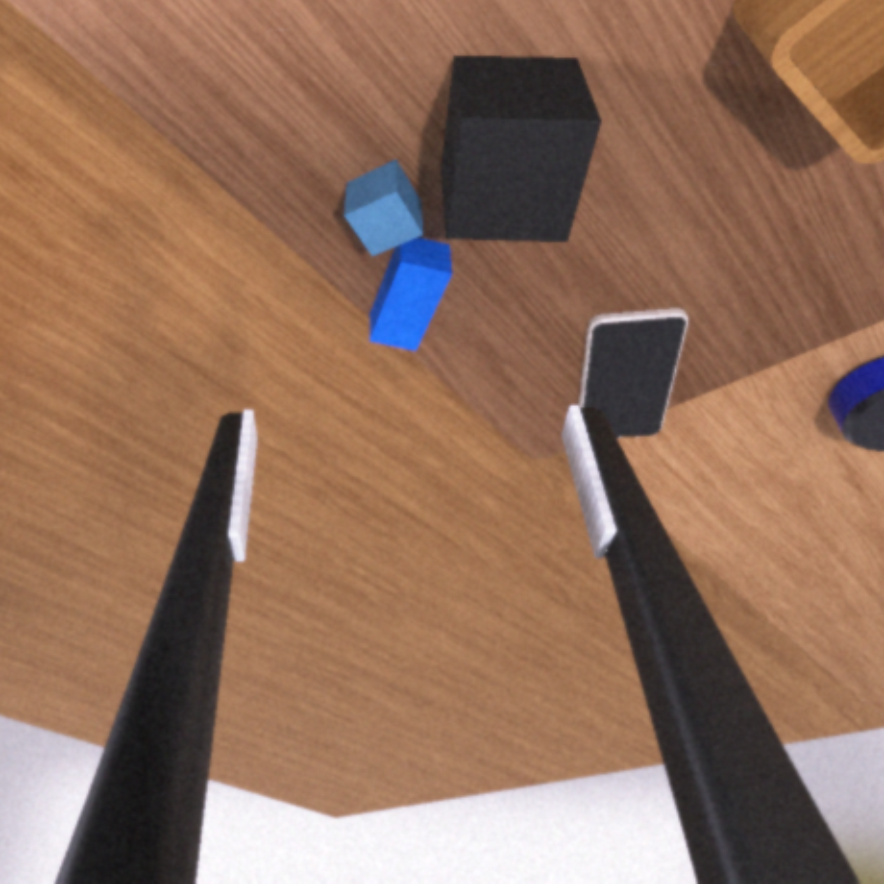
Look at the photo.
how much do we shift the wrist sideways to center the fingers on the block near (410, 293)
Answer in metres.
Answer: right: 0.03
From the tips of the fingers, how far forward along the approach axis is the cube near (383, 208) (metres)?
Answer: 0.29
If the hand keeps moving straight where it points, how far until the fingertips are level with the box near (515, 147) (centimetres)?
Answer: 25
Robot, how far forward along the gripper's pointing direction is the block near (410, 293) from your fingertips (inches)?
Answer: 11
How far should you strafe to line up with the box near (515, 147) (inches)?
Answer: right: 3
